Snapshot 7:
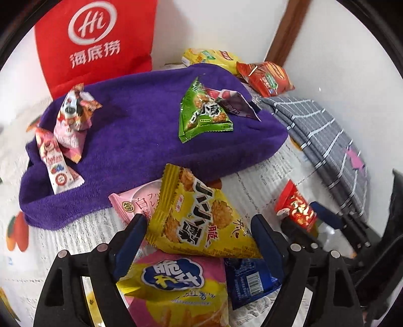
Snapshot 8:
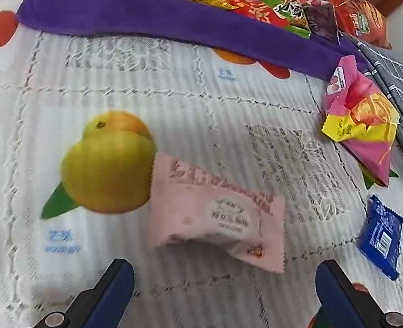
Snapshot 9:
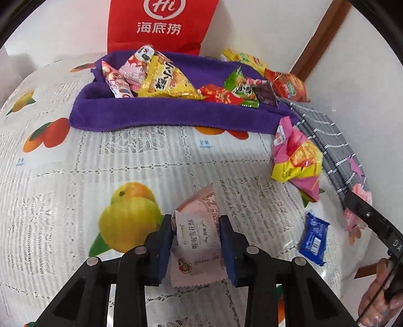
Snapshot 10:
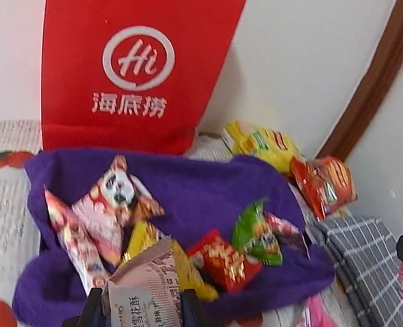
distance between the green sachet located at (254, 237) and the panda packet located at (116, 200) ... 15.7cm.
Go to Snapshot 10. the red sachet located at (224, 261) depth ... 25.6cm.
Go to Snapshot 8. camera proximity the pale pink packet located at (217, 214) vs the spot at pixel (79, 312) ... The spot at pixel (79, 312).
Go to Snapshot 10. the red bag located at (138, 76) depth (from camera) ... 31.2cm.
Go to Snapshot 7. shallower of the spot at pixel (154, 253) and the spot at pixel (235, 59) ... The spot at pixel (154, 253).
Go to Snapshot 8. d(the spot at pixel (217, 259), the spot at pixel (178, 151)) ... 6.5cm.
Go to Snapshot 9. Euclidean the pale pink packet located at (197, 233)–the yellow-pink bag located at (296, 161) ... 14.3cm.
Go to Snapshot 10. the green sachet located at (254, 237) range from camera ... 29.2cm.
